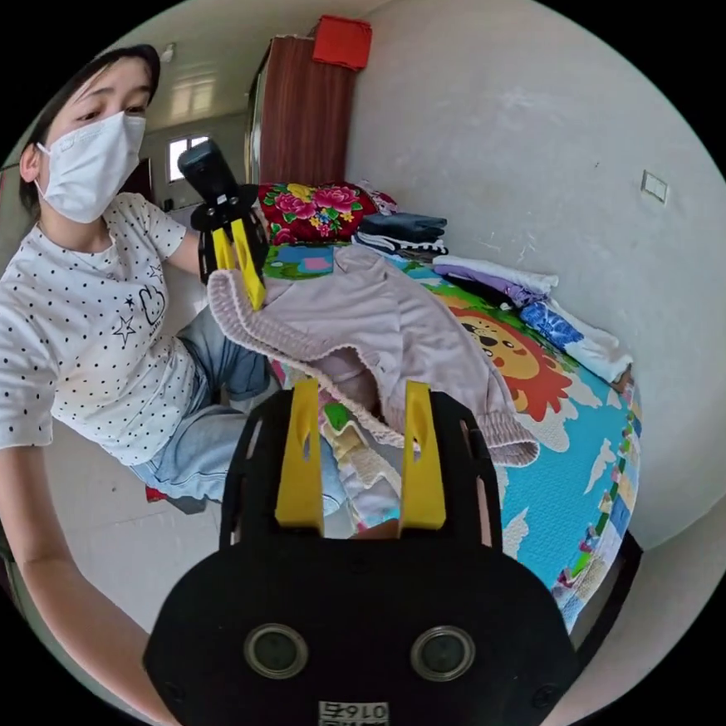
**Question:** Tell me the distance between the camera and the spot at pixel (x=432, y=495).
a: 0.14 m b: 0.09 m c: 0.04 m d: 0.06 m
**Answer:** d

**Question:** Depth of the spot at pixel (x=458, y=247) from the viewer?
a: 0.50 m b: 1.11 m c: 1.66 m d: 0.75 m
**Answer:** b

**Question:** Let me know the depth of the spot at pixel (x=199, y=495).
a: 0.37 m b: 0.59 m
**Answer:** a

**Question:** Estimate how far from the lens the spot at pixel (x=532, y=451) is.
a: 0.11 m b: 0.23 m c: 0.06 m
**Answer:** b

**Question:** How far off is the spot at pixel (x=389, y=493) from whoever took this picture?
a: 0.14 m b: 0.25 m
**Answer:** b

**Question:** I need to know which of the spot at pixel (x=167, y=449) and the spot at pixel (x=237, y=394) is farther from the camera.
a: the spot at pixel (x=167, y=449) b: the spot at pixel (x=237, y=394)
**Answer:** b

**Question:** How long would a straight line from the spot at pixel (x=389, y=493) to the spot at pixel (x=237, y=394) be?
a: 0.86 m b: 0.44 m c: 3.20 m d: 1.66 m
**Answer:** a

**Question:** Based on this photo, what's the distance between the spot at pixel (x=167, y=449) and the spot at pixel (x=432, y=495)?
a: 0.56 m b: 0.13 m c: 0.06 m d: 0.27 m
**Answer:** a

